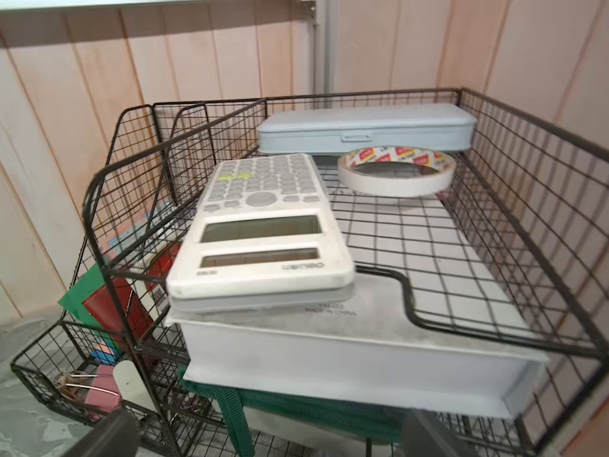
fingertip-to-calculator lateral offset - Left 0.008 metres
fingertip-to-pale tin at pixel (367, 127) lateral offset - Right 0.083 metres
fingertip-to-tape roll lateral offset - Right 0.080 metres
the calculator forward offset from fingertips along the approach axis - 0.082 metres
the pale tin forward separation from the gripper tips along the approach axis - 0.237 metres
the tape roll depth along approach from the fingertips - 0.140 metres
